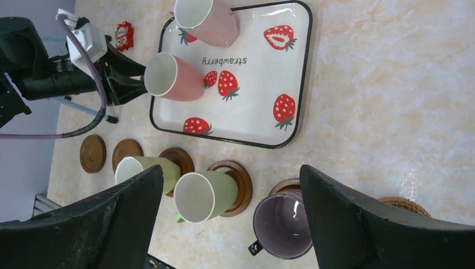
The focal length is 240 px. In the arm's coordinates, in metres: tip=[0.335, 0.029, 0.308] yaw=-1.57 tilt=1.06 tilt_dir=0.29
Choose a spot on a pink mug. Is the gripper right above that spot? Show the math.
Pink mug: at (205, 18)
Where the gripper would land: (313, 167)
Gap right in the picture ≈ -0.137 m
Gap up in the picture ≈ 0.236 m
Picture right, in the arm's axes = (cos(yaw), sin(yaw)) = (cos(-1.57), sin(-1.57)) = (0.001, -1.000)
Picture up, in the arm's axes = (-sin(yaw), cos(yaw)) = (1.000, 0.001)
Move = gap right · picture right + gap up · picture up = -0.137 · (0.001, -1.000) + 0.236 · (1.000, 0.001) = (0.236, 0.137) m
New position = tip + move = (0.335, 0.029) + (0.236, 0.137) = (0.571, 0.166) m
Distance to move = √(0.236² + 0.137²) = 0.273 m
Lined up (within 0.02 m)? 0.273 ≥ 0.02, so no
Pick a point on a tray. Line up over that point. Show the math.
Tray: at (245, 112)
Where the gripper would land: (313, 167)
Gap right in the picture ≈ -0.124 m
Gap up in the picture ≈ 0.106 m
Picture right, in the arm's axes = (cos(yaw), sin(yaw)) = (cos(-1.57), sin(-1.57)) = (0.001, -1.000)
Picture up, in the arm's axes = (-sin(yaw), cos(yaw)) = (1.000, 0.001)
Move = gap right · picture right + gap up · picture up = -0.124 · (0.001, -1.000) + 0.106 · (1.000, 0.001) = (0.106, 0.124) m
New position = tip + move = (0.335, 0.029) + (0.106, 0.124) = (0.441, 0.153) m
Distance to move = √(0.106² + 0.124²) = 0.163 m
Lined up before the move (within 0.02 m)? 0.163 ≥ 0.02, so no
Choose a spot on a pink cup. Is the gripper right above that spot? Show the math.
Pink cup: at (167, 77)
Where the gripper would land: (313, 167)
Gap right in the picture ≈ -0.261 m
Gap up in the picture ≈ 0.176 m
Picture right, in the arm's axes = (cos(yaw), sin(yaw)) = (cos(-1.57), sin(-1.57)) = (0.001, -1.000)
Picture up, in the arm's axes = (-sin(yaw), cos(yaw)) = (1.000, 0.001)
Move = gap right · picture right + gap up · picture up = -0.261 · (0.001, -1.000) + 0.176 · (1.000, 0.001) = (0.176, 0.261) m
New position = tip + move = (0.335, 0.029) + (0.176, 0.261) = (0.511, 0.290) m
Distance to move = √(0.176² + 0.261²) = 0.315 m
Lined up (within 0.02 m)? 0.315 ≥ 0.02, so no
